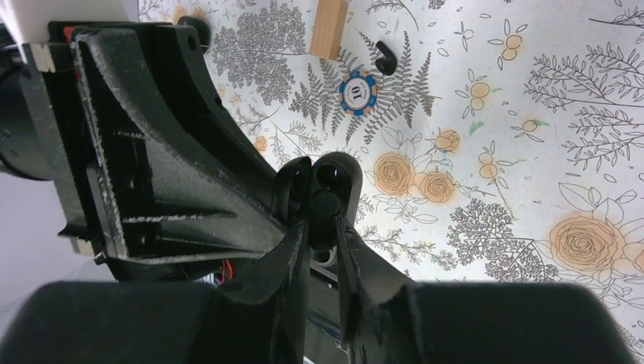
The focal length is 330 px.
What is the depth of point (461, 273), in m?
0.278
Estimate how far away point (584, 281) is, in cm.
22.6
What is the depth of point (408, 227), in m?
0.300
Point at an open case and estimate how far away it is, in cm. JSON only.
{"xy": [343, 168], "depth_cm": 15.7}
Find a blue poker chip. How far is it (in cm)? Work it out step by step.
Pixel: (356, 92)
Edge pixels: (358, 70), (358, 115)
Size in the image = 115 - 70 = 45 px
Physical size ≈ 4.0 cm
Distance from the camera = focal length · physical size / size in the image = 330 · 4.0 / 45 = 29.3 cm
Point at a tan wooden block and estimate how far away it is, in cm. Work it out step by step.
Pixel: (329, 29)
Edge pixels: (313, 25), (343, 31)
Size in the image = √((343 - 313)² + (31 - 25)²) = 31 px
Physical size ≈ 2.8 cm
Distance from the camera = focal length · physical size / size in the image = 330 · 2.8 / 31 = 29.8 cm
